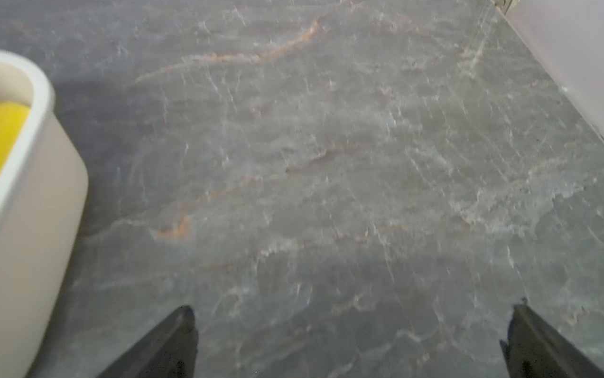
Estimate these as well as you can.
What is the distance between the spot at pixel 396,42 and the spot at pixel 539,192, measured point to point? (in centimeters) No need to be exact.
I'd say 18 centimeters.
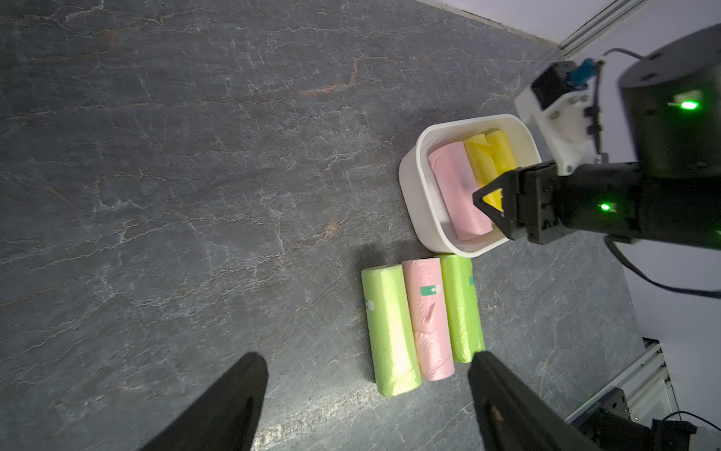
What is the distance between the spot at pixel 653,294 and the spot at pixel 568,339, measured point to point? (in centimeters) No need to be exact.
I'd say 30 centimeters.
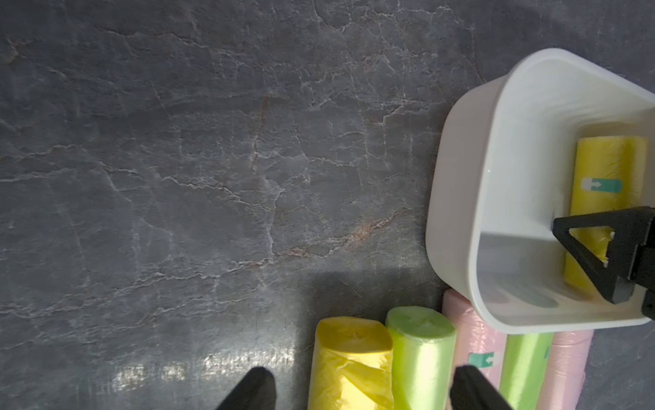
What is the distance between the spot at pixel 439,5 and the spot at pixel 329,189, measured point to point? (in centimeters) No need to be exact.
I'd say 14 centimeters.
